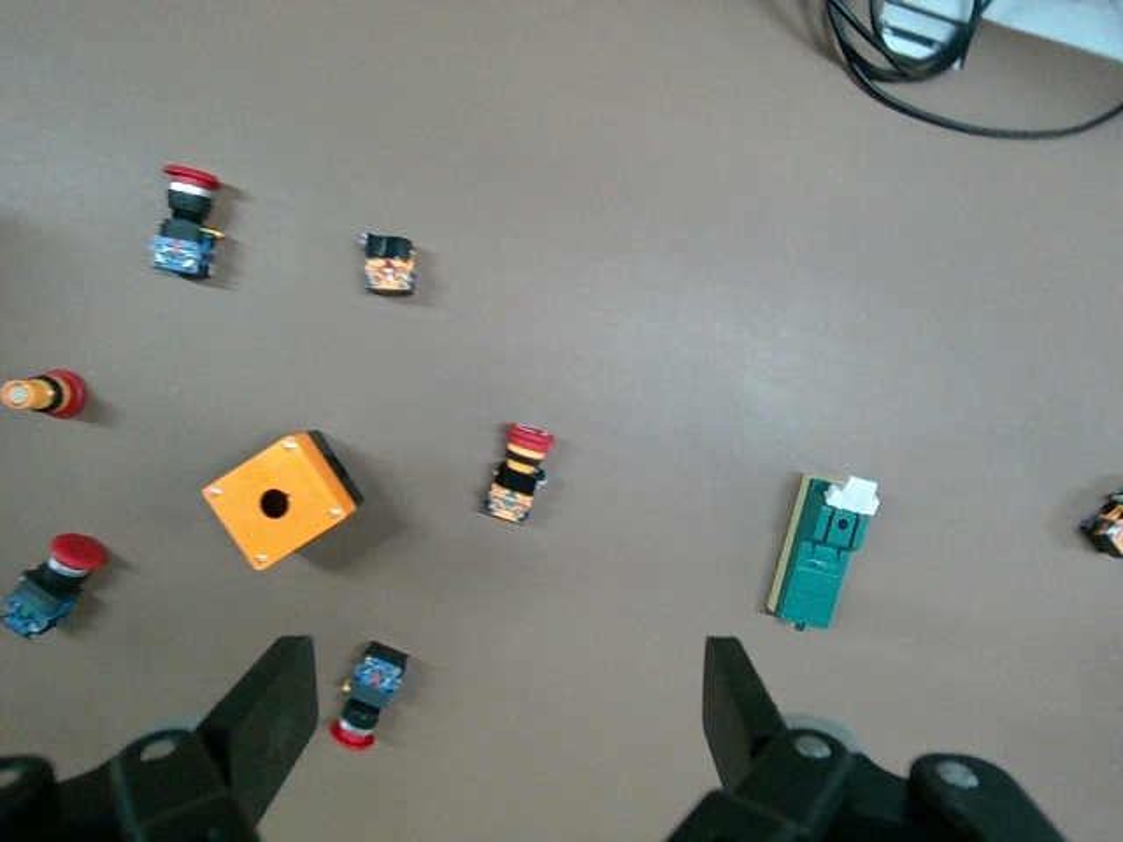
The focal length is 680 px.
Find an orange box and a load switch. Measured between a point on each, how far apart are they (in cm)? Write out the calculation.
Orange box: at (279, 500), depth ≈ 50.3 cm
Load switch: at (825, 555), depth ≈ 54.9 cm
Offset in the image plane ≈ 42.5 cm
Depth offset = 54.9 − 50.3 = 4.6 cm
Straight-line distance = √(offset in the image plane² + depth offset²) = √(42.5² + 4.6²) = 42.7 cm
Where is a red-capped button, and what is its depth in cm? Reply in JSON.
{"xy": [369, 692], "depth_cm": 54.1}
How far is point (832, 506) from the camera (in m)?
0.533
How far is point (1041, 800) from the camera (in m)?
0.608
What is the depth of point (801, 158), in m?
0.553
